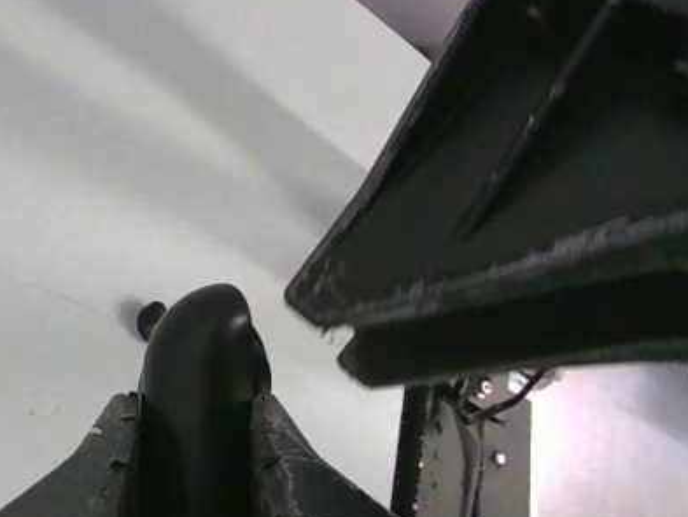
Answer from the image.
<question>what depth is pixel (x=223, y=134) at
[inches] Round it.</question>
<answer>22 inches or so.</answer>
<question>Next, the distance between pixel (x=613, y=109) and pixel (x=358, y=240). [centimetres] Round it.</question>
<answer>Close to 5 centimetres.</answer>
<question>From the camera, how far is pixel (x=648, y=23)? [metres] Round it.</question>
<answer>Somewhere near 0.14 metres.</answer>
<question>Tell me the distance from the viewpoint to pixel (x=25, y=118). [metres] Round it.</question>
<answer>The depth is 0.44 metres.</answer>
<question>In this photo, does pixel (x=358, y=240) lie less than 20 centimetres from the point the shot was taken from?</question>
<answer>yes</answer>
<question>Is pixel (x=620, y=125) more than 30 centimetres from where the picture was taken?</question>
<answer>no</answer>
